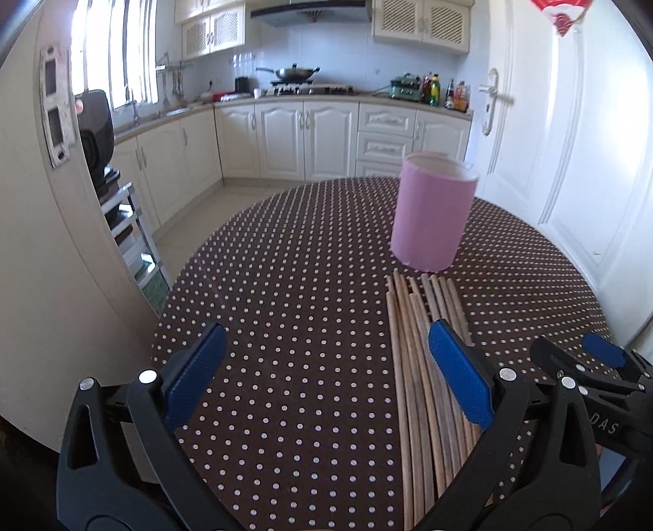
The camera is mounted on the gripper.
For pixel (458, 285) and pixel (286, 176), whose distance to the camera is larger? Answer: pixel (286, 176)
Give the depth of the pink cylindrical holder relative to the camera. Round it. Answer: about 22 centimetres
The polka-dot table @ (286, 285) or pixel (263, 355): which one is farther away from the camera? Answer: the polka-dot table @ (286, 285)
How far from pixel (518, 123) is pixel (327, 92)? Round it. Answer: about 151 centimetres
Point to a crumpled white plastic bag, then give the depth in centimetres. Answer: I don't see a crumpled white plastic bag.
